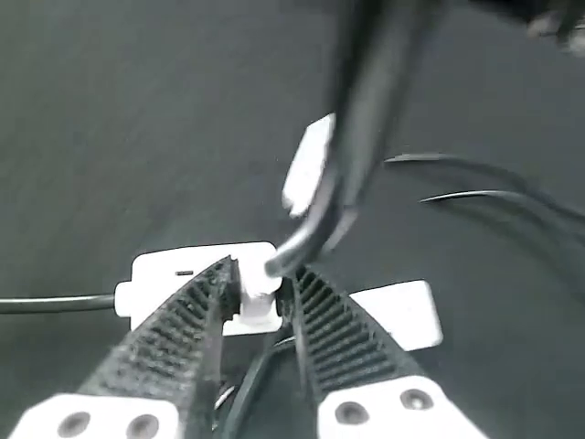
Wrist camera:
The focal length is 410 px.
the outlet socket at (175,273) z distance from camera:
14.1 centimeters
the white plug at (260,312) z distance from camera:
12.9 centimeters
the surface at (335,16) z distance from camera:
28.5 centimeters
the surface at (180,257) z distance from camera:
14.3 centimeters
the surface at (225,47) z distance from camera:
27.3 centimeters
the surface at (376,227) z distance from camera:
22.1 centimeters
